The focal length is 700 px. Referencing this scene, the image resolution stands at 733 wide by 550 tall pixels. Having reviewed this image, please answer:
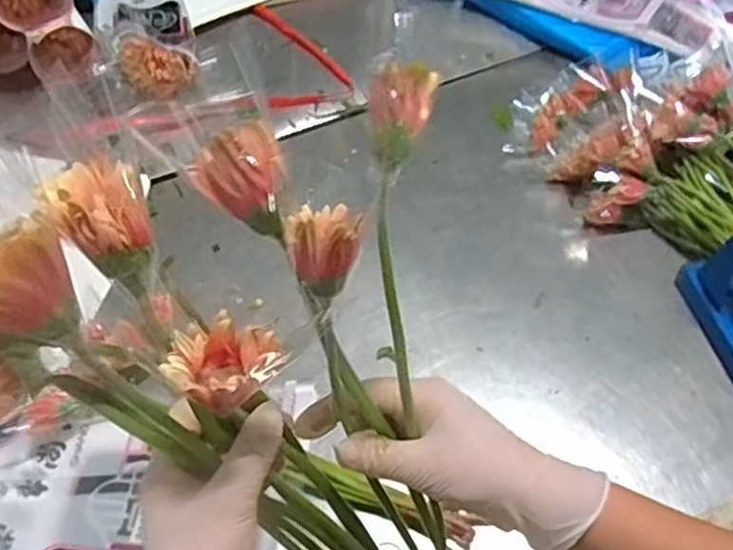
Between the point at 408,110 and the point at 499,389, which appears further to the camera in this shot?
the point at 499,389

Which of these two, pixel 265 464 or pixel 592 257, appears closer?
pixel 265 464

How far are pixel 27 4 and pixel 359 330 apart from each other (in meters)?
0.701

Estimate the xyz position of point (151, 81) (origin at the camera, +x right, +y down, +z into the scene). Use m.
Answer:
(-0.322, -0.289, 1.070)

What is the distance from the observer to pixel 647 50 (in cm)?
109.9

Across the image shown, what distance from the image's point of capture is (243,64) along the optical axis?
1130 millimetres

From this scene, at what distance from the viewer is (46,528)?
68.4 centimetres

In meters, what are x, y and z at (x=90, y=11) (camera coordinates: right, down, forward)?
(-0.454, -0.431, 1.180)

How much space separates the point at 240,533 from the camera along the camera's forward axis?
338 millimetres

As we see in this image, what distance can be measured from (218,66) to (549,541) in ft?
3.155

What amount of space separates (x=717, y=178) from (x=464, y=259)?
0.339 meters

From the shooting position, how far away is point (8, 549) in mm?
673

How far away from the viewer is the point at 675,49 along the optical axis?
3.591 feet

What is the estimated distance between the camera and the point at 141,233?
0.291m

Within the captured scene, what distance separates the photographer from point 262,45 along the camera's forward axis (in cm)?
115.5

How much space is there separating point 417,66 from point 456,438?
0.200 meters

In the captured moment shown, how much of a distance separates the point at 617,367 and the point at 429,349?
216 mm

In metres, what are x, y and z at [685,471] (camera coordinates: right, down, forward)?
(0.332, 0.205, 0.711)

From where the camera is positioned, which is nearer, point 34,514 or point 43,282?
point 43,282

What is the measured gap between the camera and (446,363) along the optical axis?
0.784 m

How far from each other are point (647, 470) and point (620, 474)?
28mm

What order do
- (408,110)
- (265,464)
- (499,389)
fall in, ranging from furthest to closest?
(499,389) → (265,464) → (408,110)

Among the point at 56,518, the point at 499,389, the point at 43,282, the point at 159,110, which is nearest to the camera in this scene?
the point at 43,282
